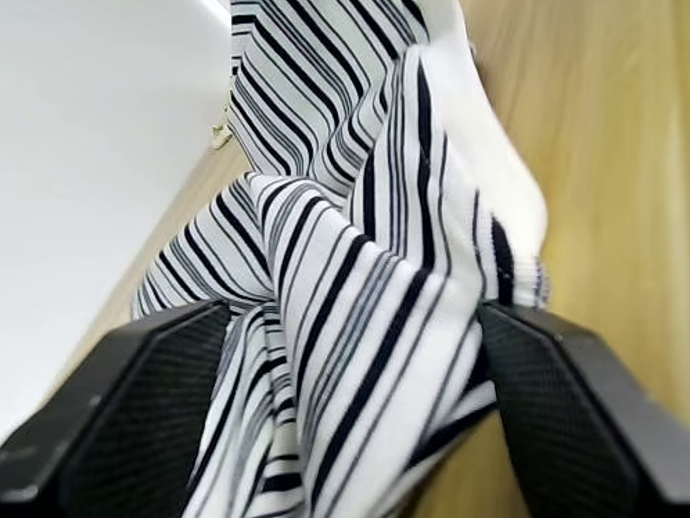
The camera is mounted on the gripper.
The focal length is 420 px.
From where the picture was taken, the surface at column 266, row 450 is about 12.6 cm away.
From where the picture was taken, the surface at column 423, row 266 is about 10.9 cm away.
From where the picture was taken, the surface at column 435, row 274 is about 10.5 cm away.
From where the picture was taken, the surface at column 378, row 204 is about 12.8 cm away.
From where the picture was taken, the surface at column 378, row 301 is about 10.7 cm away.
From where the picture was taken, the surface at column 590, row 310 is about 9.7 cm away.
